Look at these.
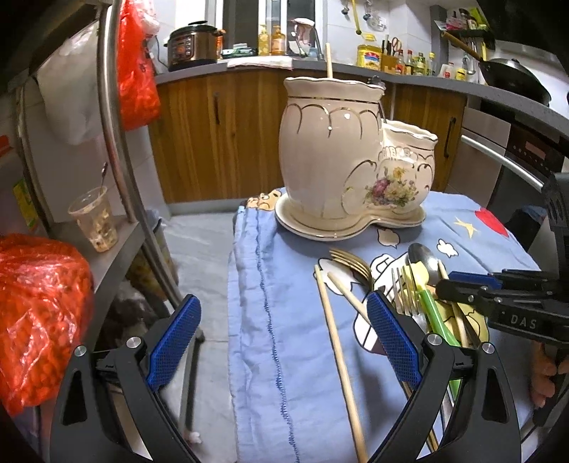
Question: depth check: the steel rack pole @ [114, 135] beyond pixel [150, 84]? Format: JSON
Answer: {"value": false}

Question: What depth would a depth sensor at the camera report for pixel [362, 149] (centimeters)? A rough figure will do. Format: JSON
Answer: {"value_cm": 15}

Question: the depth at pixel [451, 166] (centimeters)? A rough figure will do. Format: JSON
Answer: {"value_cm": 56}

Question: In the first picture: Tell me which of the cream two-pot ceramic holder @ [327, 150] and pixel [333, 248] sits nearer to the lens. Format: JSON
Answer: {"value": "cream two-pot ceramic holder @ [327, 150]"}

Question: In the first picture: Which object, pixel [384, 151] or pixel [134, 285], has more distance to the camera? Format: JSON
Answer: {"value": "pixel [134, 285]"}

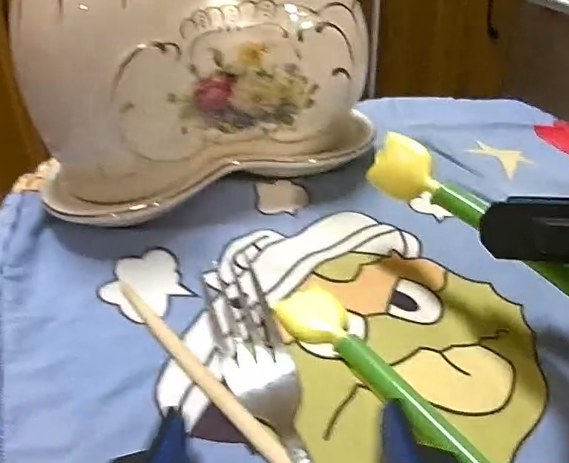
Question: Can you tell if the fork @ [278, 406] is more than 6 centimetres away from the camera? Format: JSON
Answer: {"value": true}

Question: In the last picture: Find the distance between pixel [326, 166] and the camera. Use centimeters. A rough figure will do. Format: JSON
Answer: {"value_cm": 24}

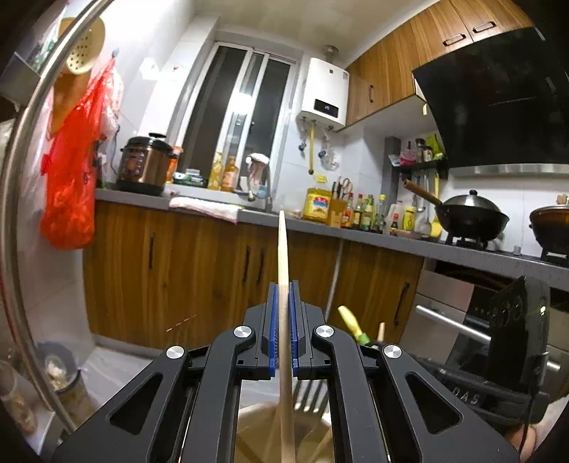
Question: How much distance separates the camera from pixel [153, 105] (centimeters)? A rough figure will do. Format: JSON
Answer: {"value_cm": 102}

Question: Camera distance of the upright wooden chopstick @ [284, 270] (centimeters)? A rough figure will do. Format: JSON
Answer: {"value_cm": 14}

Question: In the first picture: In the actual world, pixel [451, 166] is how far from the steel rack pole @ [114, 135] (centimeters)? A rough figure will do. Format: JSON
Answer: {"value_cm": 89}

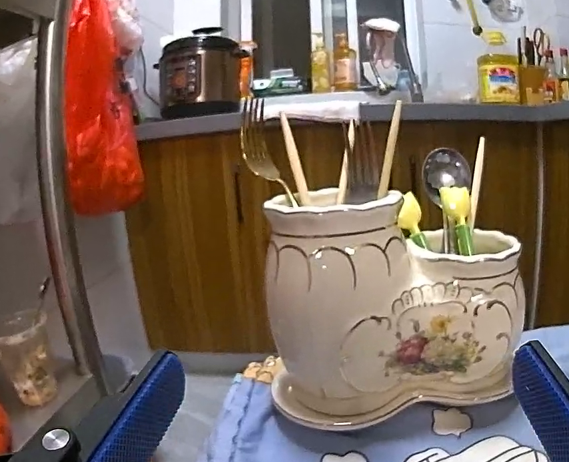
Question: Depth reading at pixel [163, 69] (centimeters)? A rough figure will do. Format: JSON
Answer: {"value_cm": 117}

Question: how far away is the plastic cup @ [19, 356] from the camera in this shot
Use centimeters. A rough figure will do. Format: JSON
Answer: {"value_cm": 34}

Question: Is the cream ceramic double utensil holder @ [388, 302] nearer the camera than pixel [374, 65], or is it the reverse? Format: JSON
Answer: {"value": "cream ceramic double utensil holder @ [388, 302]"}

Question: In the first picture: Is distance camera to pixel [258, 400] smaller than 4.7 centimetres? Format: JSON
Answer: {"value": false}

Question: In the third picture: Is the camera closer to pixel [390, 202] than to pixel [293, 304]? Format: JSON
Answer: {"value": false}

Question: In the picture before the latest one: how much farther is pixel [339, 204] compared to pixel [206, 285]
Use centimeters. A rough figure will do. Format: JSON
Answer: {"value_cm": 52}

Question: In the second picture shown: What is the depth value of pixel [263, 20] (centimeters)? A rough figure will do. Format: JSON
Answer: {"value_cm": 19}

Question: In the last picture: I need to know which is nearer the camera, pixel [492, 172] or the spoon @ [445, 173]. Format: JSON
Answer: {"value": "spoon @ [445, 173]"}

